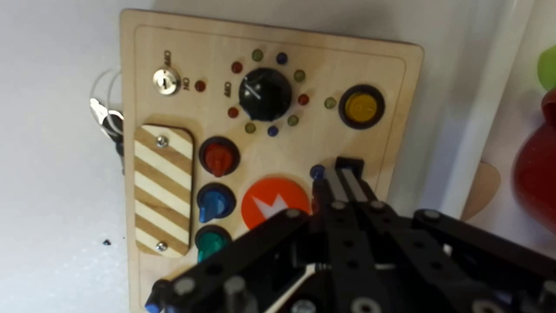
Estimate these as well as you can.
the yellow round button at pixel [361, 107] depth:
16 centimeters
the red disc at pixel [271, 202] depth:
18 centimeters
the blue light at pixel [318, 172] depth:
17 centimeters
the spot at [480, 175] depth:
20 centimeters
